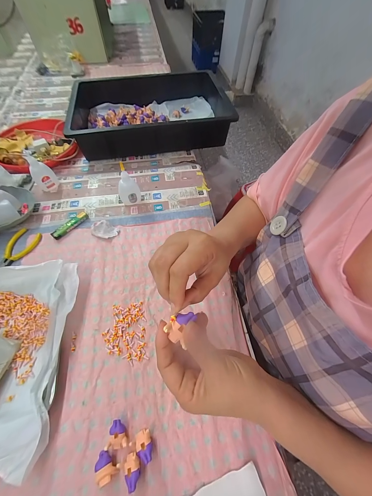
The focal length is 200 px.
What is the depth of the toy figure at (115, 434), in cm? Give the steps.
Edge pixels: (119, 419), (112, 450)
Real size ≈ 4.2 cm
Size in pixels = √((119 - 112)² + (450 - 419)²) = 32 px
Distance from the camera = focal length · real size / size in pixels = 200 · 4.2 / 32 = 26.2 cm
